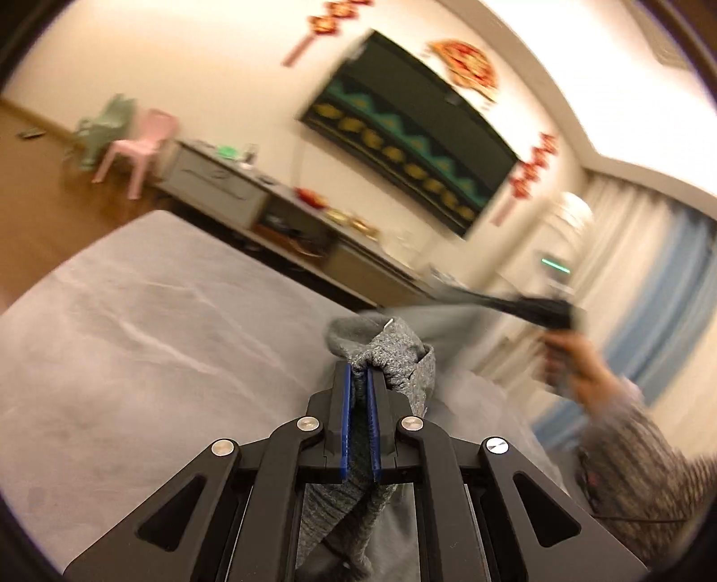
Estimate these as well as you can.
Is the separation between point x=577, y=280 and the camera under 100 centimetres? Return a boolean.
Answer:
false
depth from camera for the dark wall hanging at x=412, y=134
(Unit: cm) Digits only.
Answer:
163.6
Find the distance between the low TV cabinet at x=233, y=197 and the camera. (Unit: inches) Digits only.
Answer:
56.9
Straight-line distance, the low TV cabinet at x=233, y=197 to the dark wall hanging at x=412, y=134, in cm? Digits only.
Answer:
124.0
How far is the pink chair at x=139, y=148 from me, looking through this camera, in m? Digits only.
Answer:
1.212
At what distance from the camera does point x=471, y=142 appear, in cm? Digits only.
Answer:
169.2
